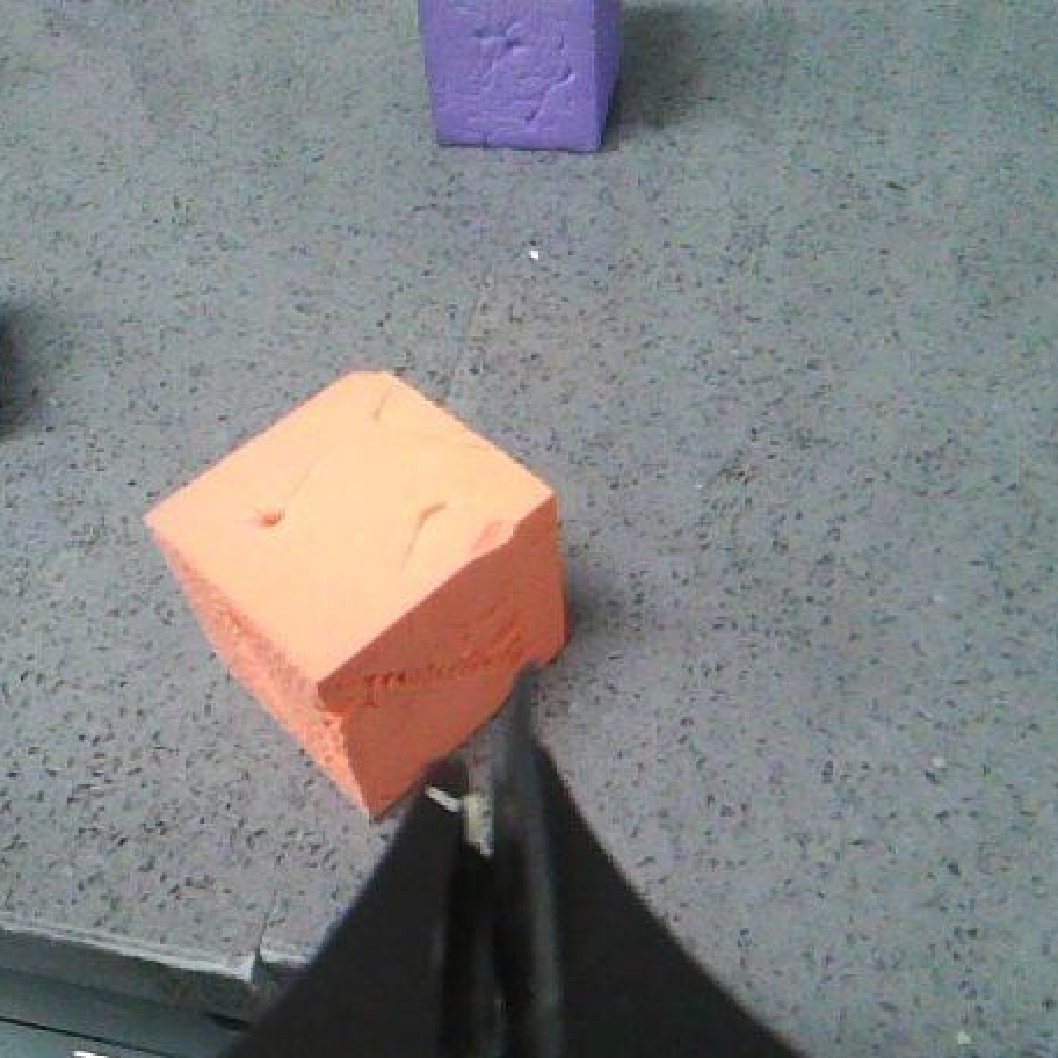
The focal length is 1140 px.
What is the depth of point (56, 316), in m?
0.37
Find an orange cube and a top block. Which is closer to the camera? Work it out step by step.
Orange cube: pixel (365, 558), depth: about 22.3 cm
Top block: pixel (525, 70), depth: about 38.0 cm
Depths: 22.3 < 38.0
Closer to the camera: orange cube
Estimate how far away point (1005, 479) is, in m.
0.29
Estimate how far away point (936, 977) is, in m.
0.22
